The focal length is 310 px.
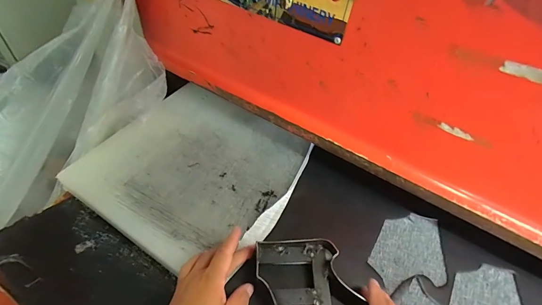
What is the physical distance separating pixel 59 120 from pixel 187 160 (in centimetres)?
24.4

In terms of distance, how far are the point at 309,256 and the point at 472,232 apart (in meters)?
0.26

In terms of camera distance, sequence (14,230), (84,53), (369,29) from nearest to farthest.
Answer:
(369,29) < (14,230) < (84,53)

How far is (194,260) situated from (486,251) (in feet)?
1.40

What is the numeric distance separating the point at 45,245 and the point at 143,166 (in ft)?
0.54

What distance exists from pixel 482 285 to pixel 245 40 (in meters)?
0.48

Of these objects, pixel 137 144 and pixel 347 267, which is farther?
pixel 137 144

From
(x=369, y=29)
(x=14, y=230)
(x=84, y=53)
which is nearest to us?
(x=369, y=29)

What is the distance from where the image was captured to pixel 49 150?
0.56 m

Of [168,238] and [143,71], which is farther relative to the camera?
[143,71]

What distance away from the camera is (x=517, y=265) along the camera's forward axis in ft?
1.49

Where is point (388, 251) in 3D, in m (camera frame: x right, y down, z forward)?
(0.168, 0.142, 0.441)

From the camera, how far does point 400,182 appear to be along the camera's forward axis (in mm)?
453

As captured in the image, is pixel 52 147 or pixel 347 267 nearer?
pixel 347 267

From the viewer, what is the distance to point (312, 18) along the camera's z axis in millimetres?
388

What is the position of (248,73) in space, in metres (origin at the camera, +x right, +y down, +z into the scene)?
(-0.037, -0.129, 0.505)

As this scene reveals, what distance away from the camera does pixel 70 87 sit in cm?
52.2

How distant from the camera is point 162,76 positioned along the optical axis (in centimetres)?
52.9

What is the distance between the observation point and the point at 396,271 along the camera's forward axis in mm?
424

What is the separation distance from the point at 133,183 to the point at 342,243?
0.33 meters

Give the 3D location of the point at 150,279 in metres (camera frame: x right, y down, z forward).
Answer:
(-0.165, 0.173, 0.420)

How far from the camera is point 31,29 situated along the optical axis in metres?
0.88

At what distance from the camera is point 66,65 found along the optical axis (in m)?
0.53
